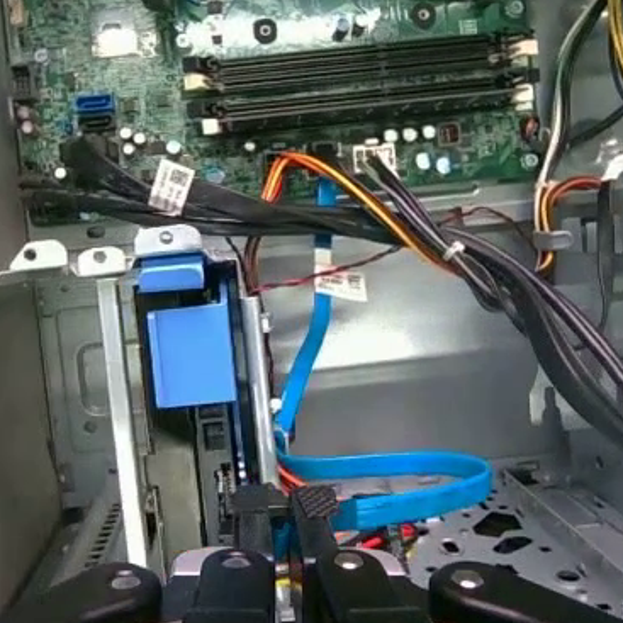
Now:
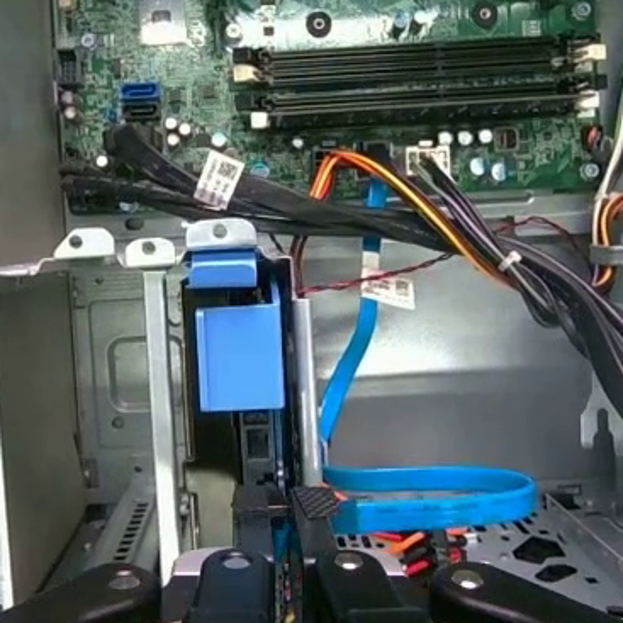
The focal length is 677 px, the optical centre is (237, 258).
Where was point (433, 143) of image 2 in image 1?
[379, 141]
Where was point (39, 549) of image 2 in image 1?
[16, 551]
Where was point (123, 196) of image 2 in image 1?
[81, 206]
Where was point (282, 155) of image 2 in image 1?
[236, 159]
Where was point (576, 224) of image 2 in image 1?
[520, 212]
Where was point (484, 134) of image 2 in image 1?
[428, 130]
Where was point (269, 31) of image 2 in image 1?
[217, 39]
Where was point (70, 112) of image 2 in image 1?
[27, 127]
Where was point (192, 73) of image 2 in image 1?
[145, 83]
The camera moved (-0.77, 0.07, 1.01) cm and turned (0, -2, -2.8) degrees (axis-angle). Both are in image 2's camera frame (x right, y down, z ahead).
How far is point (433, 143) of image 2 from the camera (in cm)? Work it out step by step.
In image 1: (379, 141)
Lens distortion: small
With the camera's turn undone = (379, 141) rotated by (0, 2, 2.8) degrees = (409, 148)
Shift in x = 409 - 433 = -24 px
Pixels from centre = 409 - 237 = 172 px
Depth = (focal length · move right - pixels from centre · move ahead) / shift = (677 · (-0.77) - 172 · 1.01) / (-24) = (-521.29 - 173.72) / (-24) = -695.01 / (-24) = 29.0 cm
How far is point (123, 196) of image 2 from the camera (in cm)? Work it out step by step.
In image 1: (81, 206)
Lens distortion: small
With the camera's turn undone = (81, 206) rotated by (0, 2, 2.8) degrees = (108, 199)
Shift in x = 108 - 123 = -15 px
Pixels from centre = 108 - 237 = -129 px
Depth = (focal length · move right - pixels from centre · move ahead) / shift = (677 · (-0.77) - (-129) · 1.01) / (-15) = (-521.29 - (-130.29)) / (-15) = -391 / (-15) = 26.1 cm
